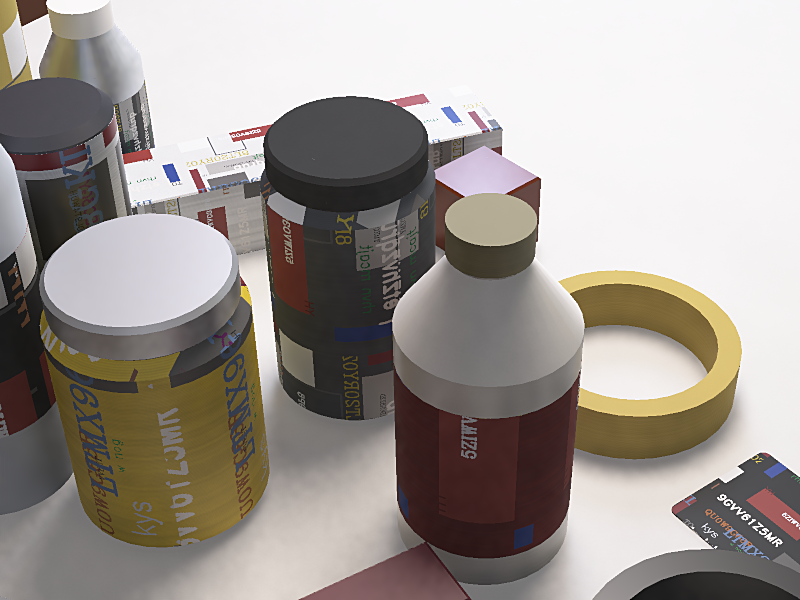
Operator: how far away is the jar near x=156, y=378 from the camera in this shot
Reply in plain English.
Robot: Maybe 46.4 cm.
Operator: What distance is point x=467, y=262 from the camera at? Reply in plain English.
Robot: Approximately 43.8 cm.
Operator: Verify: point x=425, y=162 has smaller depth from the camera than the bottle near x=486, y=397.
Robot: no
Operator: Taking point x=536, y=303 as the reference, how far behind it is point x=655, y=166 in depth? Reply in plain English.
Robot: Point x=655, y=166 is 27.6 cm farther back.
